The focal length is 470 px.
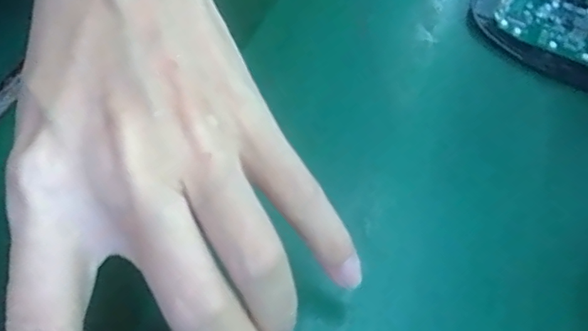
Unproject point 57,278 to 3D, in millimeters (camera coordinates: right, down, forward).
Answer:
(-59, 28, 126)

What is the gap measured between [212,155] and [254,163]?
1.5 cm

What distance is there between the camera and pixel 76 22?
0.13 metres

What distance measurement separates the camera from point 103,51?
5.14 inches

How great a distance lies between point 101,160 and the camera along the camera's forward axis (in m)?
0.12

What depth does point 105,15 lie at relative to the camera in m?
0.13

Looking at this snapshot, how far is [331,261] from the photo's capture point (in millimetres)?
145

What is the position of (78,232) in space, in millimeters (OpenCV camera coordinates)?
(-54, 17, 126)

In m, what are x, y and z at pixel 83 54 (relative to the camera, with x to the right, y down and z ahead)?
(-0.056, -0.029, 0.130)

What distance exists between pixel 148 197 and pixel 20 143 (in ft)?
0.11

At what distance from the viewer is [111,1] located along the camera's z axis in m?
0.13

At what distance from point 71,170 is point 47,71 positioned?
0.094ft

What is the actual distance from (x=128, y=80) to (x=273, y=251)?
0.191 ft

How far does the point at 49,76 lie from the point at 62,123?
1.5 centimetres

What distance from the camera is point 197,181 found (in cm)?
12.4

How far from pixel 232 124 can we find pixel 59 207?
0.156 ft

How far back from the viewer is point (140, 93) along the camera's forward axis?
0.412ft

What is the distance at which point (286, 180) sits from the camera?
0.14 metres
